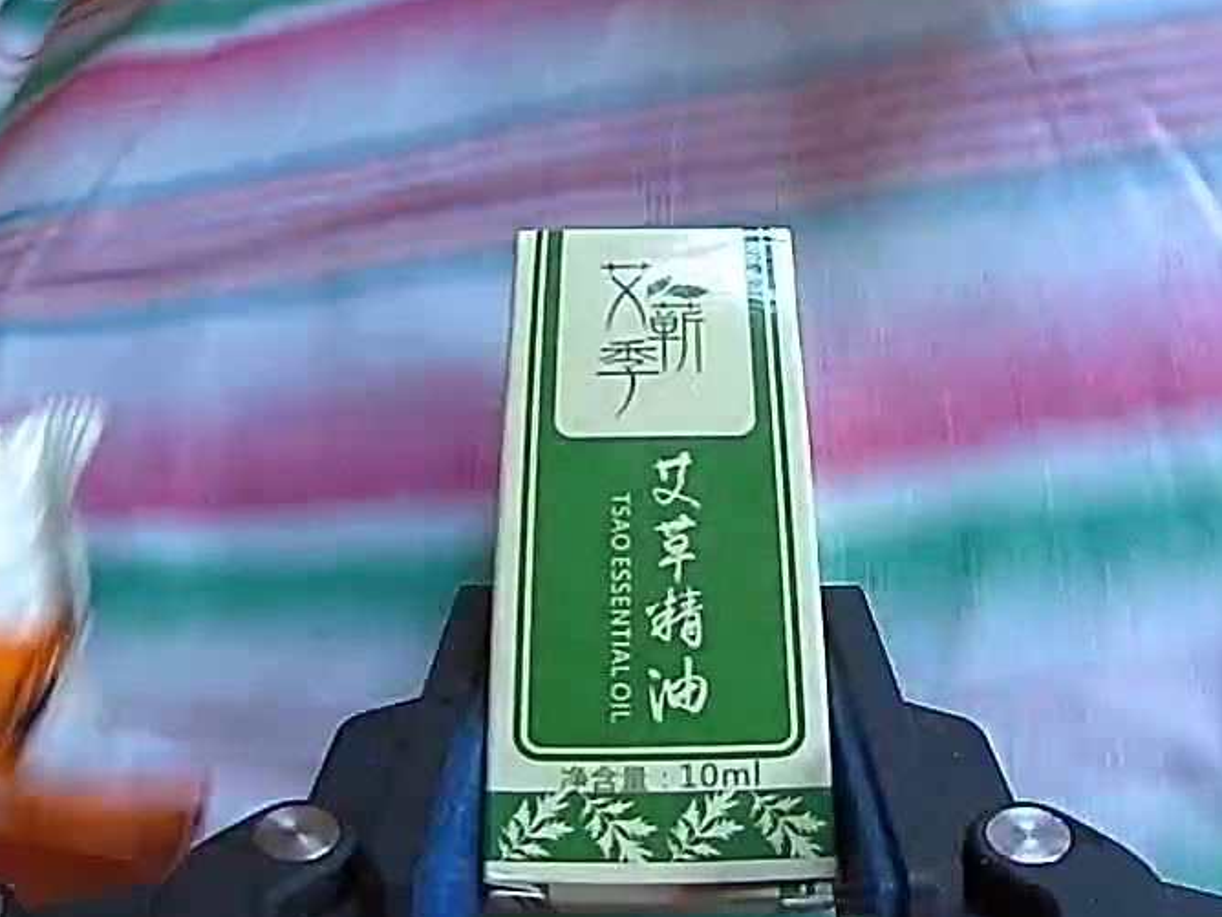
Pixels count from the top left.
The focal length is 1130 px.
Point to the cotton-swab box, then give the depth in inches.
The camera can't see the cotton-swab box from here.
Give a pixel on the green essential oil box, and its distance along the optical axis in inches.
(x=659, y=504), 4 inches
